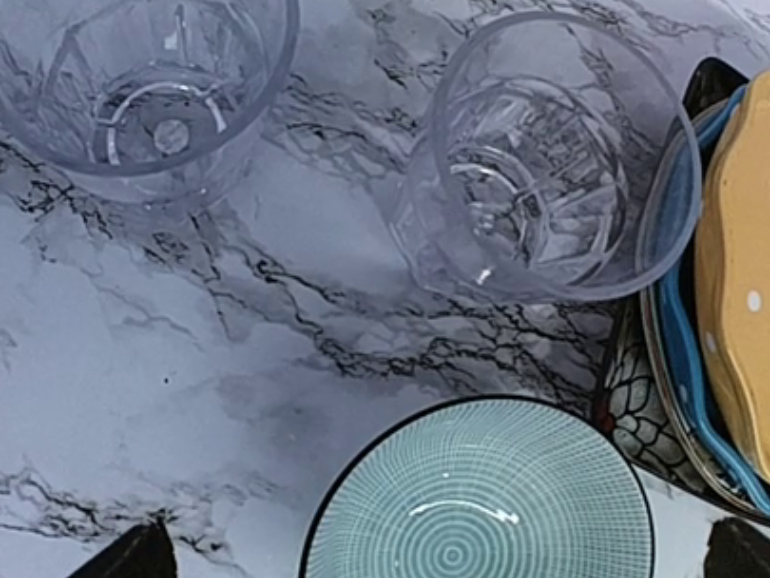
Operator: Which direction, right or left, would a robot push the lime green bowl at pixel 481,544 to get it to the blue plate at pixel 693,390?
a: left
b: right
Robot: b
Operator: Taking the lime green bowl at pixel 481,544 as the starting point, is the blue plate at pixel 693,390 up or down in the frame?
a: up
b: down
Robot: a
